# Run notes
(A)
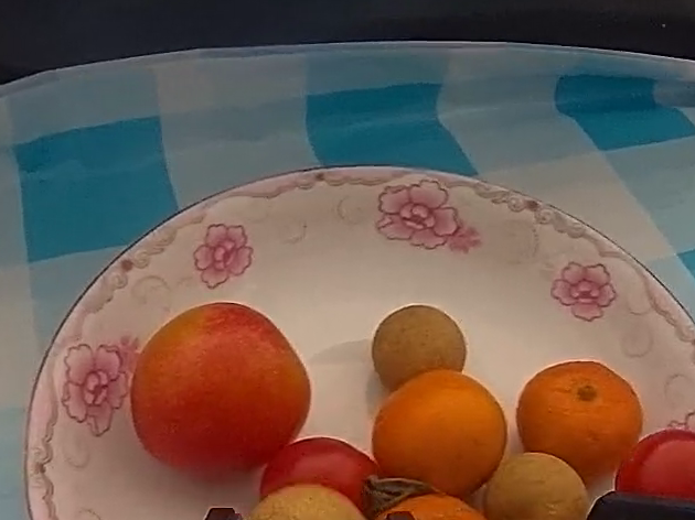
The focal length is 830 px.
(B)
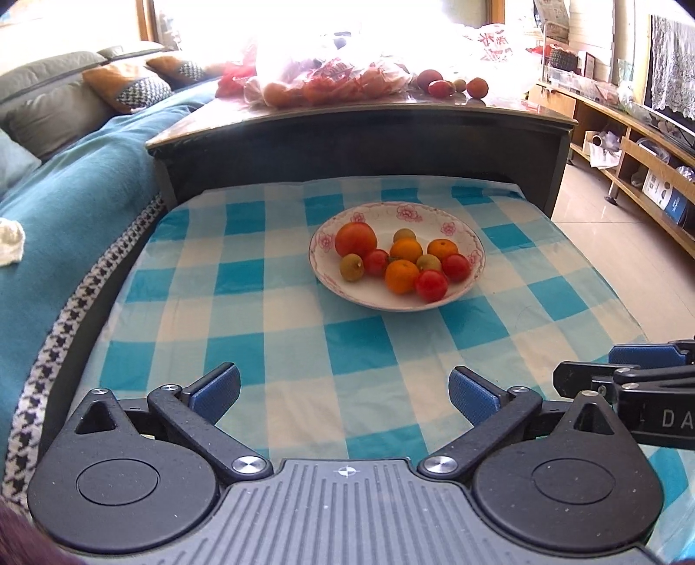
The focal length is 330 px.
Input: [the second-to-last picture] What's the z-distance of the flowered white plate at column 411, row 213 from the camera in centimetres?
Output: approx. 25.6 cm
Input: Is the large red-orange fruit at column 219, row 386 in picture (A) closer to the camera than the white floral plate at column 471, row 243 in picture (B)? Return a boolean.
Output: true
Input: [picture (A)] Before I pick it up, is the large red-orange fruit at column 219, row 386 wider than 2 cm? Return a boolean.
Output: true
